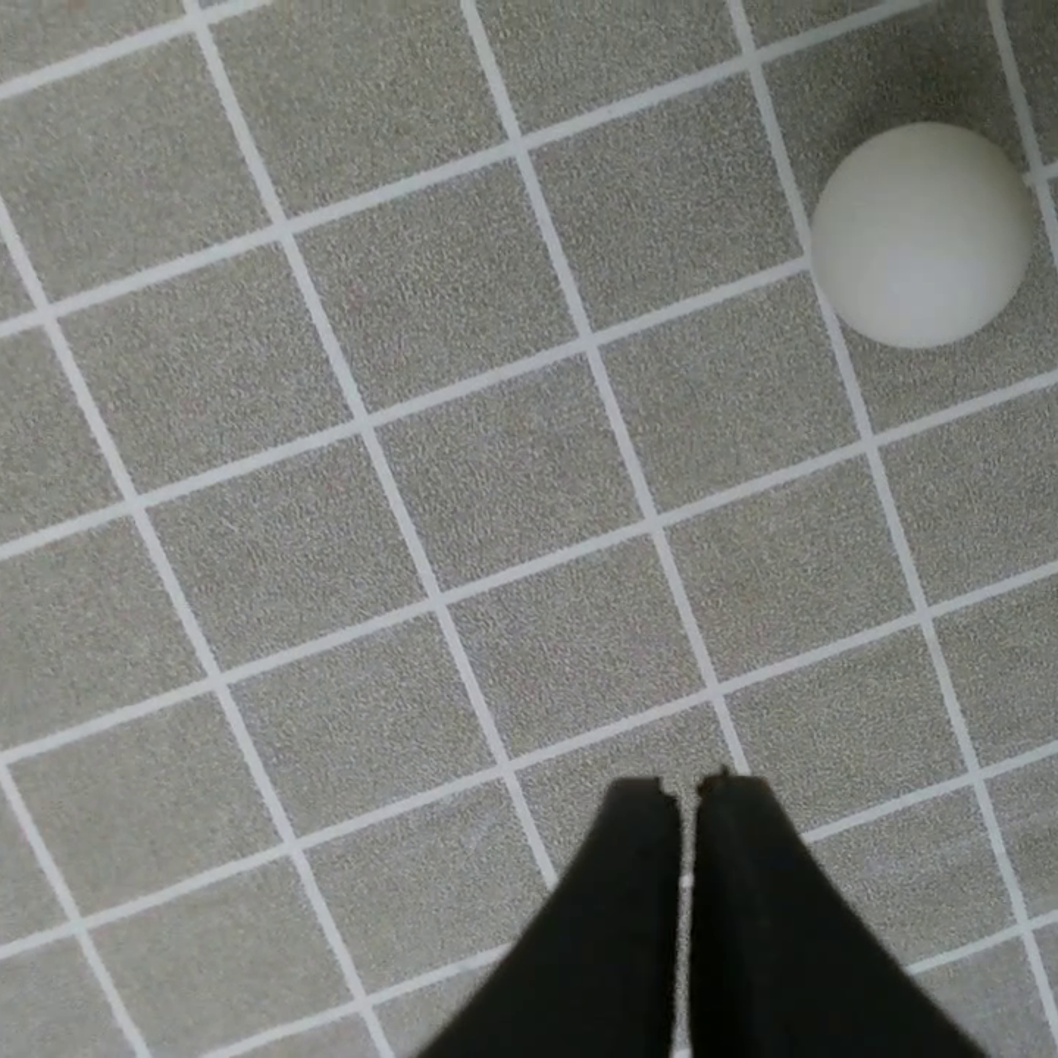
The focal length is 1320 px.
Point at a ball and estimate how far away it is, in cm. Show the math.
Position in the image: (923, 225)
Edge pixels: (923, 124), (923, 347)
Size in pixels = 347 - 124 = 223 px
Actual size: about 4.0 cm
Distance = focal length * actual size / size in pixels = 1320 * 4.0 / 223 = 23.7 cm
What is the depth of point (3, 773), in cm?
27.3
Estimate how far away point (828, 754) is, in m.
0.287
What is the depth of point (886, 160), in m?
0.237
